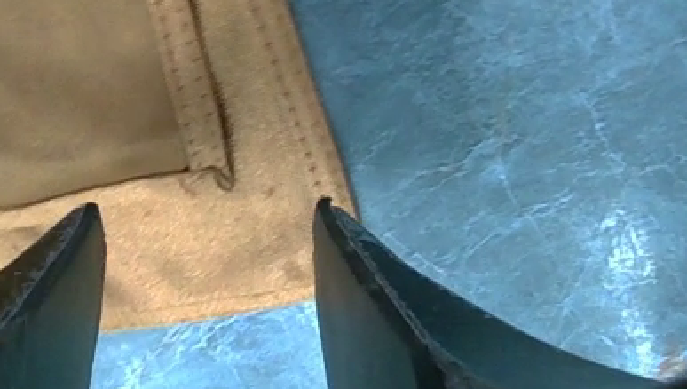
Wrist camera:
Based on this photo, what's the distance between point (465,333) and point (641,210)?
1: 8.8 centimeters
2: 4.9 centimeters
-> 1
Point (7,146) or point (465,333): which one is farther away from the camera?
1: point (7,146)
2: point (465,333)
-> 1
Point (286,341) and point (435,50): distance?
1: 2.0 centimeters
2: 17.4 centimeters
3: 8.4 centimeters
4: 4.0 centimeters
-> 3
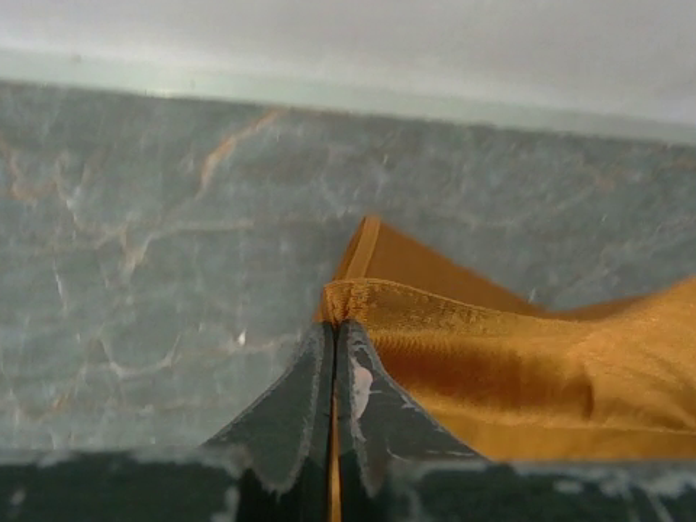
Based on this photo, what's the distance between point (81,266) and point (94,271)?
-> 0.8 centimeters
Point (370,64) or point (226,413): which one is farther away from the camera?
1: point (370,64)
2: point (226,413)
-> 1
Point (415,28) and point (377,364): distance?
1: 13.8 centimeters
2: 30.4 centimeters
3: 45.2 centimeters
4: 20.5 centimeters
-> 2
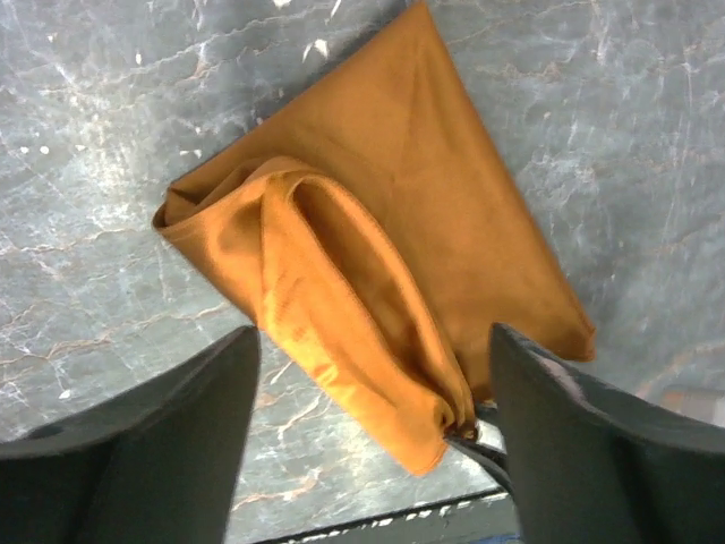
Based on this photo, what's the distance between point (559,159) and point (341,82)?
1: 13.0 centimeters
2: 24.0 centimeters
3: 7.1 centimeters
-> 1
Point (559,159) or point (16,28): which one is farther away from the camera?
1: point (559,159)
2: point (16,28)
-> 1
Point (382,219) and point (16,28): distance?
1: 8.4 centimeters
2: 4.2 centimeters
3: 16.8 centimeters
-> 3
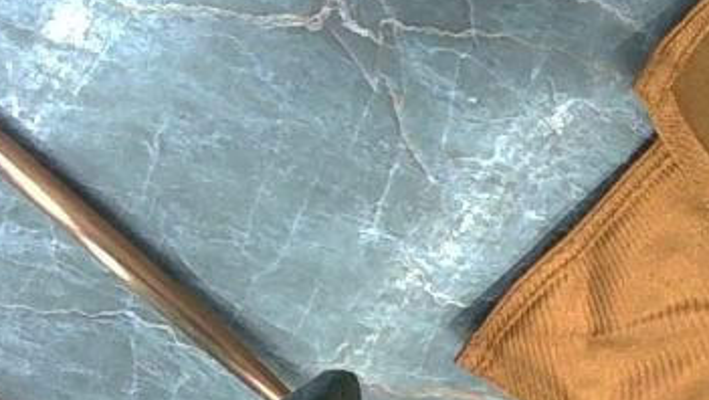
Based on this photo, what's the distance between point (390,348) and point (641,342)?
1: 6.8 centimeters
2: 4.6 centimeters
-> 1
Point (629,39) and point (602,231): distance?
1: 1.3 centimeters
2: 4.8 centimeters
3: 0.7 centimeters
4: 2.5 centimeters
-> 2
